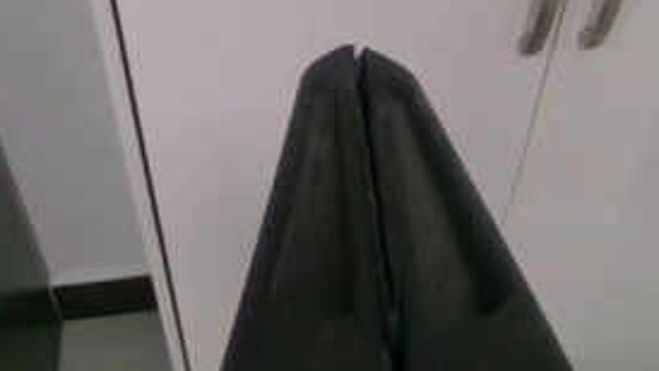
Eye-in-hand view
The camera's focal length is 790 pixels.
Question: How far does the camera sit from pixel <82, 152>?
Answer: 84.4 centimeters

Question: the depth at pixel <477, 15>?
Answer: 44.7 centimeters

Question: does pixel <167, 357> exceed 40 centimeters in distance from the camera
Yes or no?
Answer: yes

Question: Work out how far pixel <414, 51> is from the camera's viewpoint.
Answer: 45.6 centimeters

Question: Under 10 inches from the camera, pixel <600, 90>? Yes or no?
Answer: no

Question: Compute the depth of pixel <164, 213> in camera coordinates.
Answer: 52.5 centimeters

